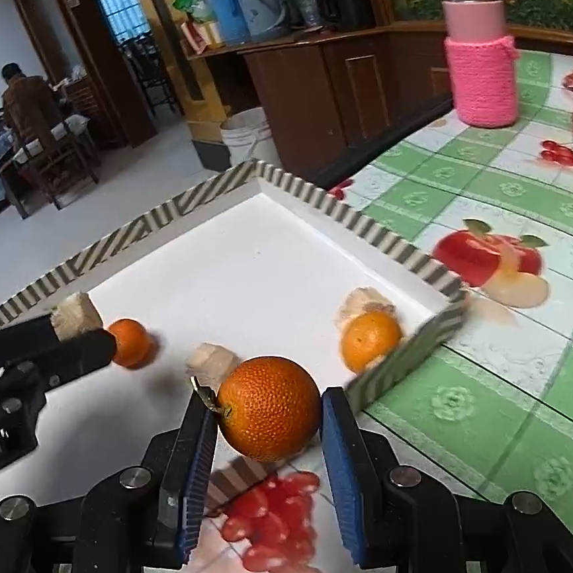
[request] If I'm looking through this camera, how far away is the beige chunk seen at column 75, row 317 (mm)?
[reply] 174 mm
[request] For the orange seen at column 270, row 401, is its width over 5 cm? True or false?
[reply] False
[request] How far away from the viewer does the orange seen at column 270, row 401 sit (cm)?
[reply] 10.9 cm
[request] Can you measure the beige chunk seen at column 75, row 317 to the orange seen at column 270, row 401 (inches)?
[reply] 4.4 in
